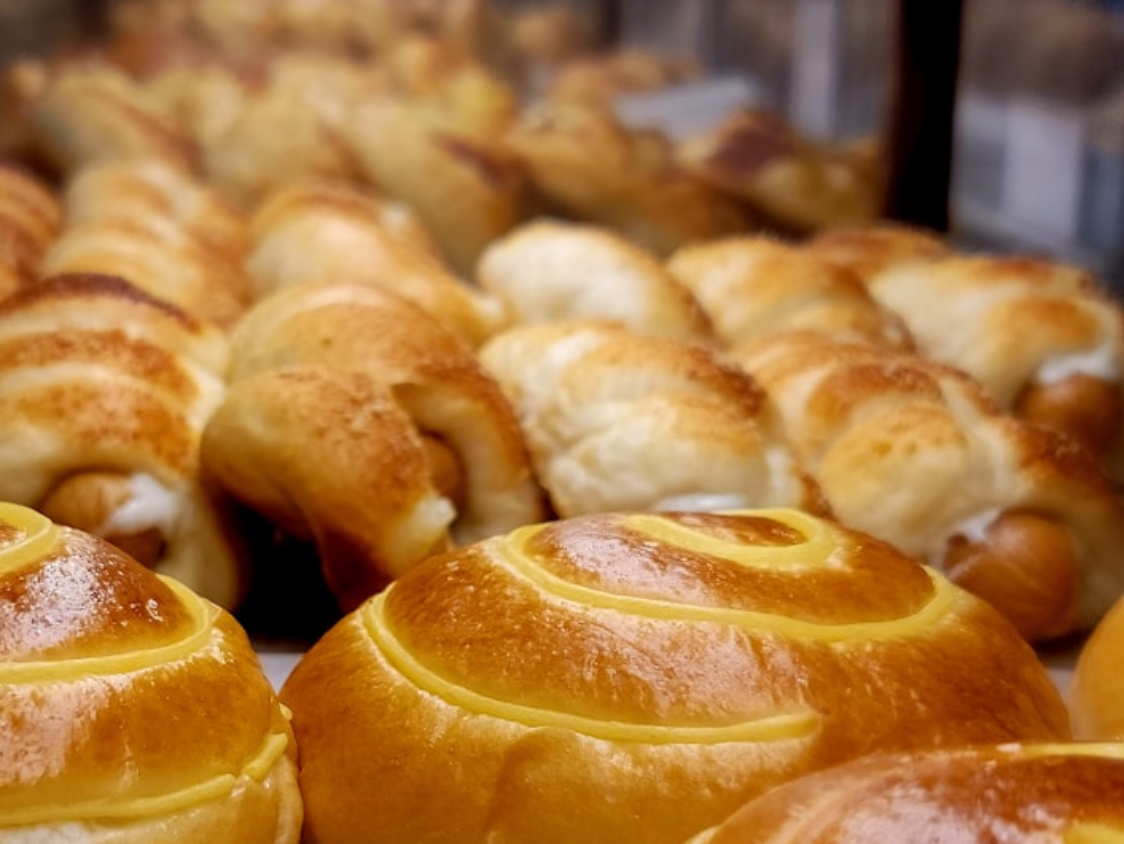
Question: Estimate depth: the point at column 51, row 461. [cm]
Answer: I'd say 47.6 cm.

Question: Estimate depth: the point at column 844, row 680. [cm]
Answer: I'd say 36.7 cm.

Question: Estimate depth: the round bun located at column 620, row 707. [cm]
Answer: I'd say 36.2 cm.

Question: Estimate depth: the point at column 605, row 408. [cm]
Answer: I'd say 49.2 cm.

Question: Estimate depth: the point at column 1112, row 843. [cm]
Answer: I'd say 28.8 cm.

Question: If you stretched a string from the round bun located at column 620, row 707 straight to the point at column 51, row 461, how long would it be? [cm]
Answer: Approximately 15.0 cm.

